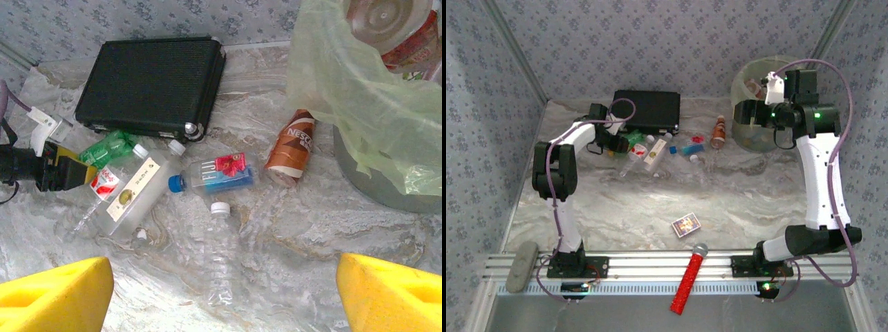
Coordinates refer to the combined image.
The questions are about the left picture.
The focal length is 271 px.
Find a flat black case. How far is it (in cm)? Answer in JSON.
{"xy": [152, 83], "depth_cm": 53.0}
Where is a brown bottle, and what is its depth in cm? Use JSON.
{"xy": [290, 148], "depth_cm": 40.7}
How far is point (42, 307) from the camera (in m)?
0.06
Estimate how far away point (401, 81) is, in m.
0.16
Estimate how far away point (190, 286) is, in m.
0.45
